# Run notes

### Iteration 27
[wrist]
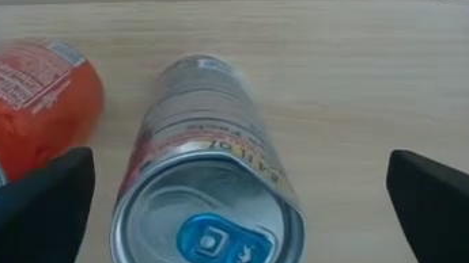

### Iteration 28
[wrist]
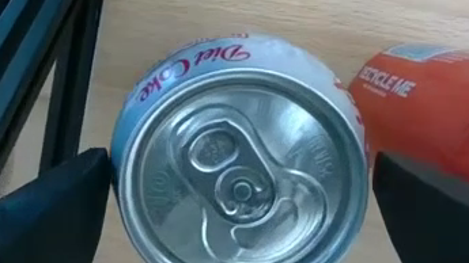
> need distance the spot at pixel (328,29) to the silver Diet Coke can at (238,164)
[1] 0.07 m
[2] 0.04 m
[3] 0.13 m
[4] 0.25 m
3
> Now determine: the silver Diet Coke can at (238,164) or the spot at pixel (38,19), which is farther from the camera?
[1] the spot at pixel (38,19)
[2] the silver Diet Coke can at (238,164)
1
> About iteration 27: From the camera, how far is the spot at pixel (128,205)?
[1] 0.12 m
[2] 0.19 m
1
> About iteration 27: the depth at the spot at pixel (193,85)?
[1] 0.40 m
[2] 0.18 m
2
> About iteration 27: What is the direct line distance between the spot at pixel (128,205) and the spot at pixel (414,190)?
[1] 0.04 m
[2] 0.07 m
2
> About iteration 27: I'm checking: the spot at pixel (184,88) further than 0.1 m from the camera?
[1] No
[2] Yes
2
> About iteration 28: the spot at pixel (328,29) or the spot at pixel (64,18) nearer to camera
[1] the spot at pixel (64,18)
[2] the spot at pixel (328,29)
1
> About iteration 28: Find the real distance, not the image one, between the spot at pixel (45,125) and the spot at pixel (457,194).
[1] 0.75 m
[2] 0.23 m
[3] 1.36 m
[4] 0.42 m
2
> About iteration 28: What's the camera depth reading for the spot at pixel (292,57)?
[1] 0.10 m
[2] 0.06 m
1
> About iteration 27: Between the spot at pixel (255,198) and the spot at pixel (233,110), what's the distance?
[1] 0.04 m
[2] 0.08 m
1
